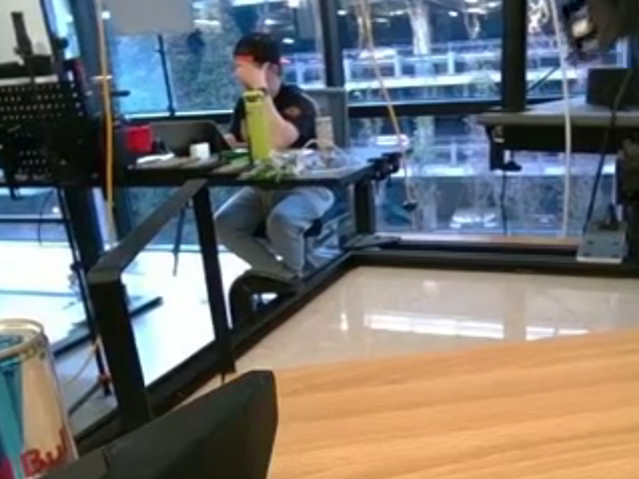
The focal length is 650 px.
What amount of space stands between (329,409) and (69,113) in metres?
2.165

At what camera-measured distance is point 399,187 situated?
2.901 meters

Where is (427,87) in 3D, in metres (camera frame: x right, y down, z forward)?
(0.544, -0.751, 3.235)

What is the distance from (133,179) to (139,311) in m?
1.190

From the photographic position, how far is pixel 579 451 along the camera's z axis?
31.3 centimetres

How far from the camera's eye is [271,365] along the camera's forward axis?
0.571m

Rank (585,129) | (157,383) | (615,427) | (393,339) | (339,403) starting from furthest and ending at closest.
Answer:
(585,129)
(393,339)
(157,383)
(339,403)
(615,427)

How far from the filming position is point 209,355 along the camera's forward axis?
57.3 cm

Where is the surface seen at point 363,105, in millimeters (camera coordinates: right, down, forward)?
(234, -674, 3341)

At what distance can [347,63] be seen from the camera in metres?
3.352

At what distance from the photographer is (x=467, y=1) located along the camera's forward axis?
311.8cm

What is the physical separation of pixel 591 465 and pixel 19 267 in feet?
14.095

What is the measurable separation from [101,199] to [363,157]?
101.2 centimetres

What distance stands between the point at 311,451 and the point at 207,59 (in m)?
3.577

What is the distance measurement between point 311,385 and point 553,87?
3.194ft

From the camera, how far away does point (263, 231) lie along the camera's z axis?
2.998m

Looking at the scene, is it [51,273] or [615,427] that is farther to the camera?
[51,273]

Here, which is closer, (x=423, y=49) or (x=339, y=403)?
(x=339, y=403)

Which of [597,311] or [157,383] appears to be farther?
[597,311]

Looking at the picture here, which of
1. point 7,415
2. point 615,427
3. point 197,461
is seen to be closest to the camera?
point 197,461

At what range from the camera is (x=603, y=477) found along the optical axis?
0.289m

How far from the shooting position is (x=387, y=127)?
326.7 centimetres

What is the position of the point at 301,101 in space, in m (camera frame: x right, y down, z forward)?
(-0.058, -0.526, 2.571)
